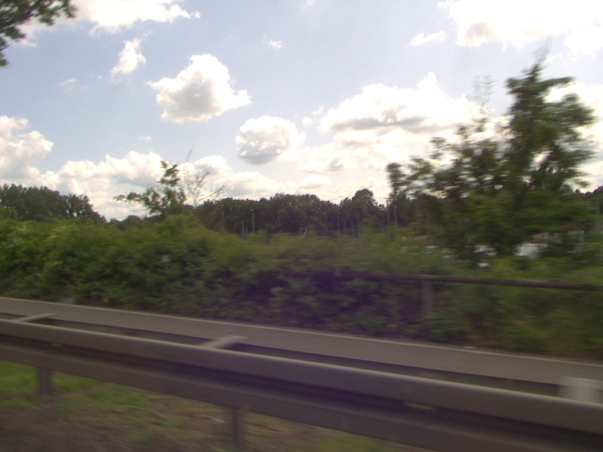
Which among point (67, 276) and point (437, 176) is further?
point (67, 276)

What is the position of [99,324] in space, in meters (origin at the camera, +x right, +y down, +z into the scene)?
(-3.13, 1.46, 7.96)

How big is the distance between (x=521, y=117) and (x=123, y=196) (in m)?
13.3

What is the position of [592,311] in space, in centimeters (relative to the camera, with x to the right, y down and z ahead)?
(323, 91, 548)

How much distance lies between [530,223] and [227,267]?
4928 millimetres

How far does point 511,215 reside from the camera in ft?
27.3

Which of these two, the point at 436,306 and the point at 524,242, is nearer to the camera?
the point at 436,306

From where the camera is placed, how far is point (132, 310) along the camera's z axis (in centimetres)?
897

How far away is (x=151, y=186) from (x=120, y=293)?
8317 mm

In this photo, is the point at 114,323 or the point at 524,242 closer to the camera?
the point at 114,323

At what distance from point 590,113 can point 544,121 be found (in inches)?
25.7

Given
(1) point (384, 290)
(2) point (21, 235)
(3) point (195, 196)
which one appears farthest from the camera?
(3) point (195, 196)

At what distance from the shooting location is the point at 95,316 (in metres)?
8.57

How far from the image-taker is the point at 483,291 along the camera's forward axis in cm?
611

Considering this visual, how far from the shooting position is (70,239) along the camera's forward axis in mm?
10874

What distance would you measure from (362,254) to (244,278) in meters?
1.98

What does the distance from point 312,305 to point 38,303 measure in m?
5.97

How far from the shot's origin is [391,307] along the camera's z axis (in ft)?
22.2

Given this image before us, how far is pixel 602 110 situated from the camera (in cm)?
715

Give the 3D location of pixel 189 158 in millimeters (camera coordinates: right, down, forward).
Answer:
(-3860, -2228, 17630)

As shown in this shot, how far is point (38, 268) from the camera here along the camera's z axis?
36.6ft

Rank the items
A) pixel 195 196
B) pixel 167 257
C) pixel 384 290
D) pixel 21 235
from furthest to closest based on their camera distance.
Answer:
1. pixel 195 196
2. pixel 21 235
3. pixel 167 257
4. pixel 384 290

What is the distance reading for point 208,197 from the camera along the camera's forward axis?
17807mm
